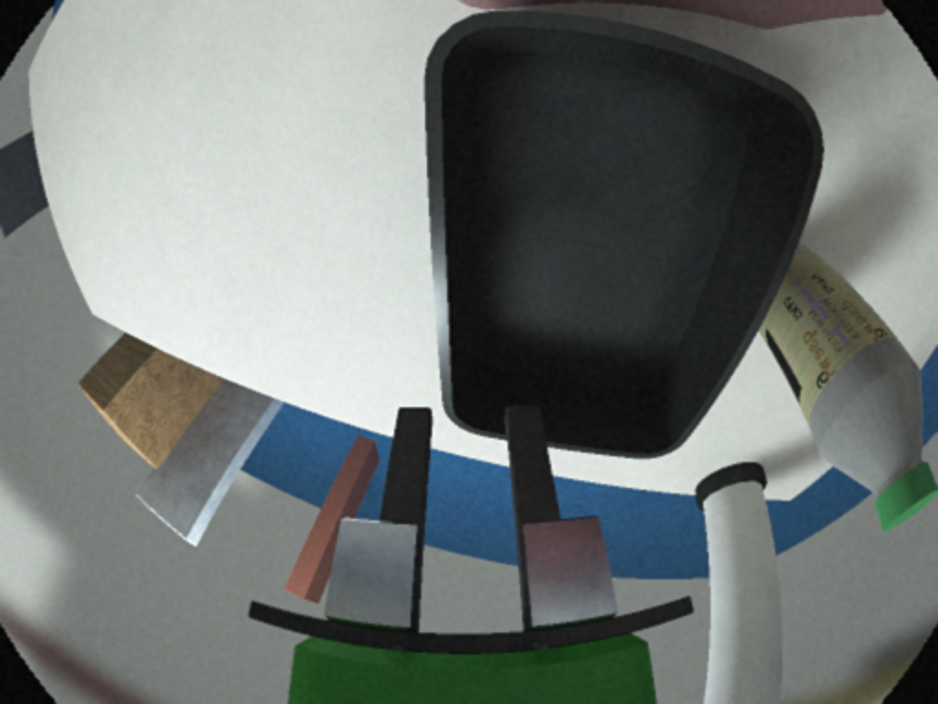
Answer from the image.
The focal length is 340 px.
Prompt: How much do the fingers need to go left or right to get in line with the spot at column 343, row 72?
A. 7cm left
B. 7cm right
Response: A

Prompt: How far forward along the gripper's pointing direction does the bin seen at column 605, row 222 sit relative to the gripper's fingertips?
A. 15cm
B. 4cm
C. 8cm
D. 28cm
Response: C

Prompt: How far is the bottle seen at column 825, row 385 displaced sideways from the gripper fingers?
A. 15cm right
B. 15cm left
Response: A

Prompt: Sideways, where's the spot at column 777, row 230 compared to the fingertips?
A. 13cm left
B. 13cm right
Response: B

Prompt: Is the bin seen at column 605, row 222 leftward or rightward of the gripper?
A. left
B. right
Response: B

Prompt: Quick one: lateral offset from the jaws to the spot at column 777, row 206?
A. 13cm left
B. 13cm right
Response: B

